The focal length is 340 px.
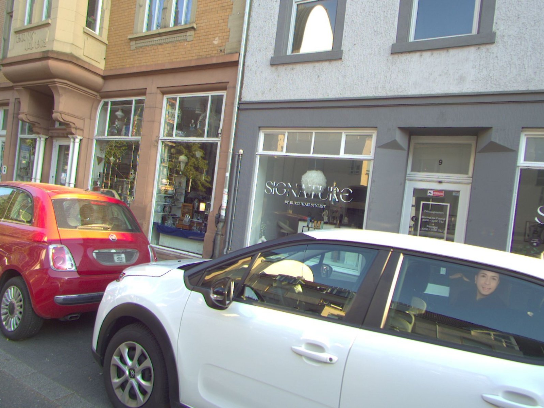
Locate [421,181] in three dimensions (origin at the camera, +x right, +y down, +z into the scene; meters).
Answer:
(2.66, -0.39, 6.04)

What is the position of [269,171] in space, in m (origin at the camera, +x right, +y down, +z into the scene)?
(-0.07, -0.73, 7.90)

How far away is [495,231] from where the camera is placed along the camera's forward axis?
507 cm

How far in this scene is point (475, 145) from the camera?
18.9 ft

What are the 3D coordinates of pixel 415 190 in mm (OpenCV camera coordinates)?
(2577, -231, 6110)

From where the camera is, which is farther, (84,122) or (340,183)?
(340,183)

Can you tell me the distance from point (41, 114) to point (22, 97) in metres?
0.59

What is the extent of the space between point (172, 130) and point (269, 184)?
9.83 ft

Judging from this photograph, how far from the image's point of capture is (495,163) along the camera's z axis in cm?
518

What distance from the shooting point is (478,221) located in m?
5.26

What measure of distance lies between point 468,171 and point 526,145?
877 mm

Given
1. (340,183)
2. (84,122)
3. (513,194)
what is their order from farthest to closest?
(340,183) → (84,122) → (513,194)

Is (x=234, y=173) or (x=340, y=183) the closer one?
(x=234, y=173)

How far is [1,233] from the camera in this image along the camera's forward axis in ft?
11.3

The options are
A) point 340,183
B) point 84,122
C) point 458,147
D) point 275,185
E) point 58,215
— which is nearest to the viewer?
point 58,215

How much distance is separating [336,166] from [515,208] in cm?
534

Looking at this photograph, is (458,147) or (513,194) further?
(458,147)

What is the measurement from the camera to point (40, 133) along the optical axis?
32.2 feet

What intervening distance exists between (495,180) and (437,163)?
3.33 ft

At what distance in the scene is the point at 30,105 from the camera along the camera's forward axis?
948 centimetres

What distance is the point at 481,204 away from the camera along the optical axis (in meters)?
5.25

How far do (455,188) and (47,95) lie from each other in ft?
35.4

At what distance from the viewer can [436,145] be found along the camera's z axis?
6109 mm
